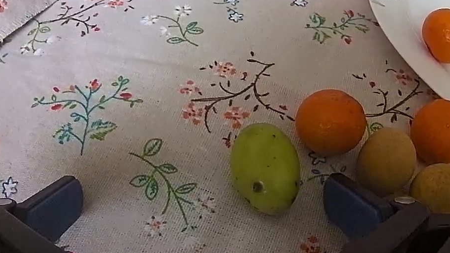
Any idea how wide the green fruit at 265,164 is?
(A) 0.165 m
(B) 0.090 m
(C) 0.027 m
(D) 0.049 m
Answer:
(C) 0.027 m
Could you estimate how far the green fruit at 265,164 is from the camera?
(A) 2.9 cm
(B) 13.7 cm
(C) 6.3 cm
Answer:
(B) 13.7 cm
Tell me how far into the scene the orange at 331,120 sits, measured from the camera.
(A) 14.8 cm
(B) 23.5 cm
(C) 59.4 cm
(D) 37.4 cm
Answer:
(A) 14.8 cm
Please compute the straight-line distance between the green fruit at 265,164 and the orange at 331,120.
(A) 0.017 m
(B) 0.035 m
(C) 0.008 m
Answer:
(B) 0.035 m
